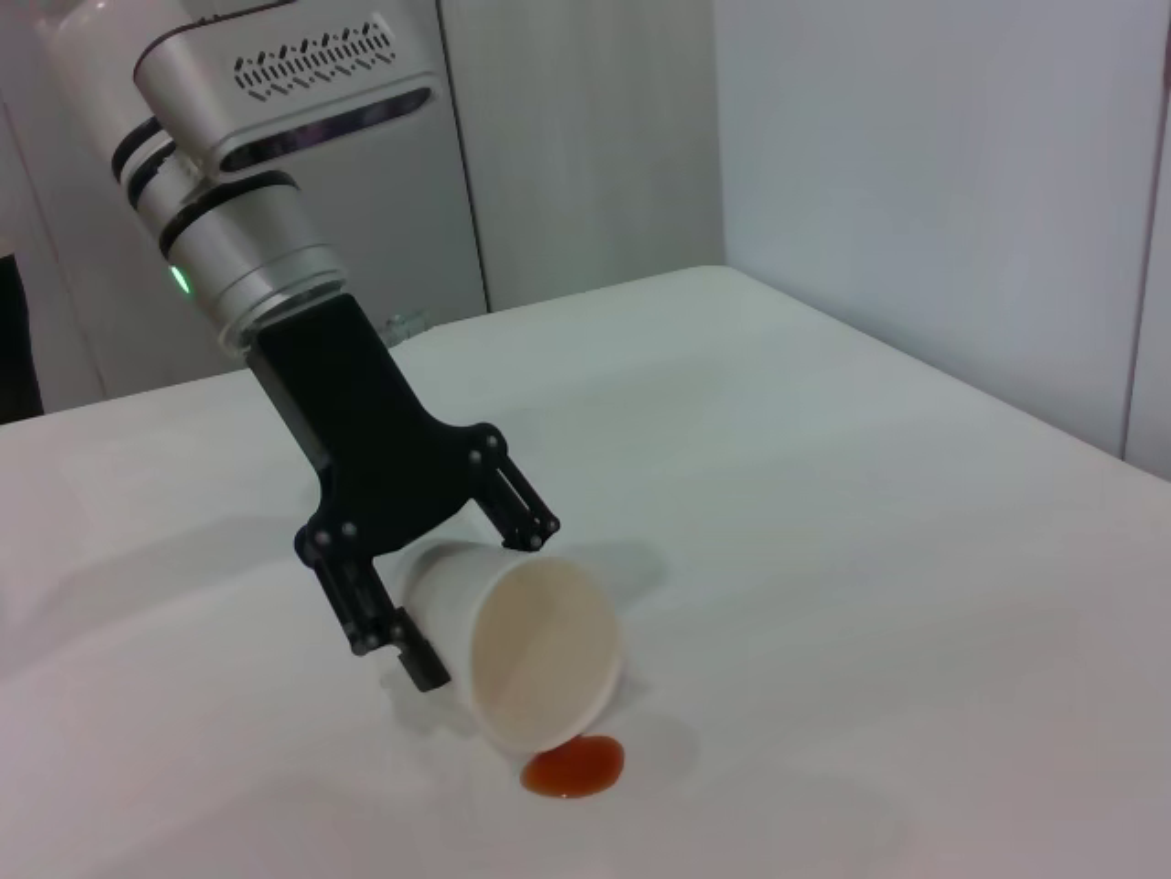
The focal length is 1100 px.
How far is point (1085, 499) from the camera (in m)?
0.563
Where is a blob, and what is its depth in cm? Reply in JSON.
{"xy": [571, 766], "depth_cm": 41.8}
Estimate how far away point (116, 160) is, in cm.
35.7
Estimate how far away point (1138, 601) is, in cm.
48.4
